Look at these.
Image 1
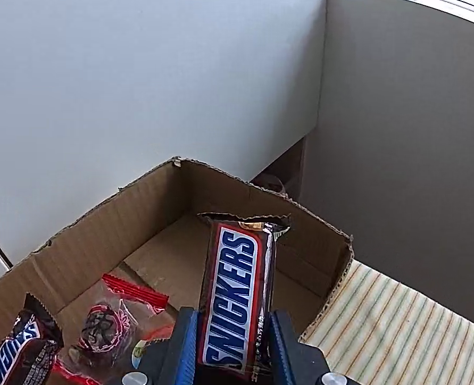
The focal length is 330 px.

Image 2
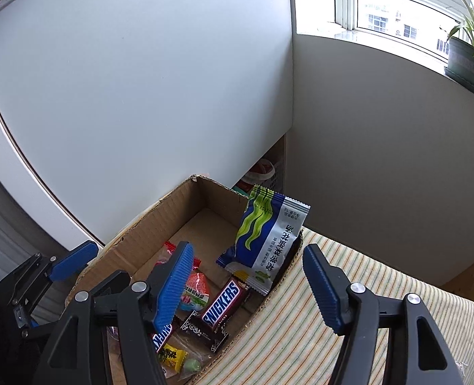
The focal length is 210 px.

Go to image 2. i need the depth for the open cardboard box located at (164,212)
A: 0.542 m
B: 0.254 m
B
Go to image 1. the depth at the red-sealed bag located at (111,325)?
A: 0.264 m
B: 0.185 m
B
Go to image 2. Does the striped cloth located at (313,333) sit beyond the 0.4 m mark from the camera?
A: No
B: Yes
A
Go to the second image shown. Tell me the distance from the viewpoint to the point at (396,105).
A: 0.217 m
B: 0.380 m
B
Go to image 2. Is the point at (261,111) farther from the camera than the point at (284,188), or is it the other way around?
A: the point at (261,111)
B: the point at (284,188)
B
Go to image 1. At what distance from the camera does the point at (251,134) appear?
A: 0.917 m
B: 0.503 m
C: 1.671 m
B
